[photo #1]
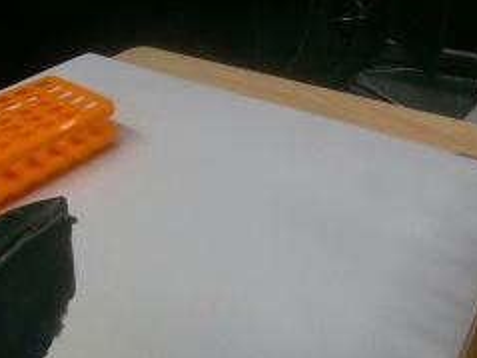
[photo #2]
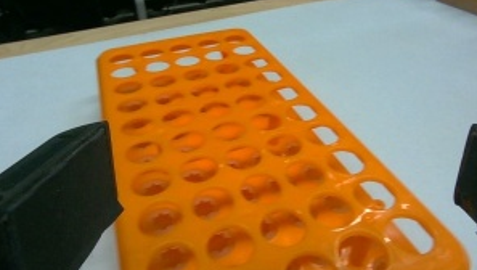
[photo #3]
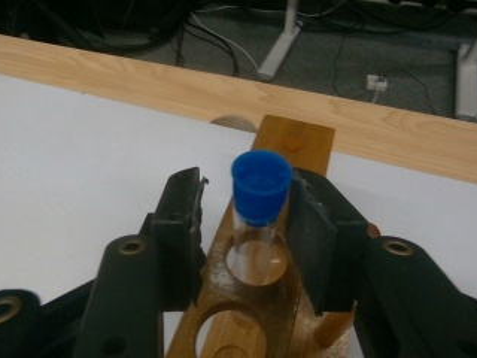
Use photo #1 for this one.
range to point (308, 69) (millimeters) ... 1681
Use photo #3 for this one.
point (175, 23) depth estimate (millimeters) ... 1606
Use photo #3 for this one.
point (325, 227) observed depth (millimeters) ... 74
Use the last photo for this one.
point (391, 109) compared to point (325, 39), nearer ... point (391, 109)
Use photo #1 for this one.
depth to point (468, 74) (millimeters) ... 1899
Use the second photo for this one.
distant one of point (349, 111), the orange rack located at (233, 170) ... point (349, 111)
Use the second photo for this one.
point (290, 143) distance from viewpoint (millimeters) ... 184
